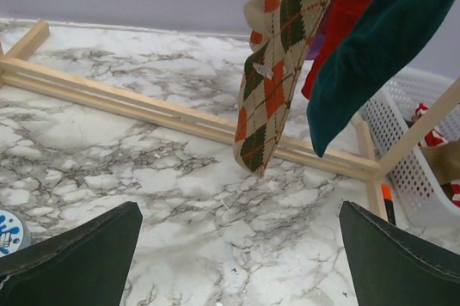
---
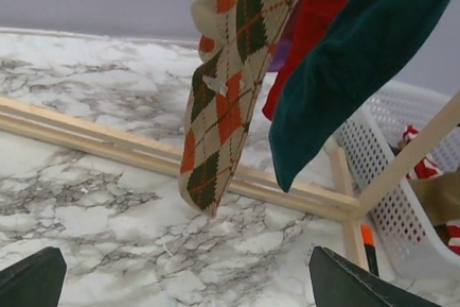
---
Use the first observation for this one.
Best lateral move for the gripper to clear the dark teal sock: left.
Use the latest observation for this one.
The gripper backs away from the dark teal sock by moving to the left.
